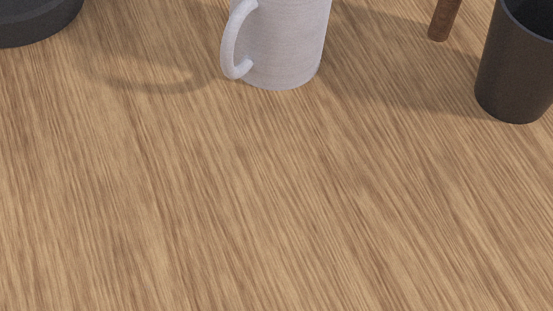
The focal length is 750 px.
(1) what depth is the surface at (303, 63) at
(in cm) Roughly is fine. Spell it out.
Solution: Sixty centimetres
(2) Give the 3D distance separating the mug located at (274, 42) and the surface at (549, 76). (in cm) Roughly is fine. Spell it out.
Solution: Twenty-one centimetres
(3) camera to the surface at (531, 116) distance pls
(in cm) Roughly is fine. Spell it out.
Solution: Sixty-one centimetres
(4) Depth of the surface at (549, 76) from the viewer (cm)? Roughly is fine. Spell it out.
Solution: Fifty-five centimetres
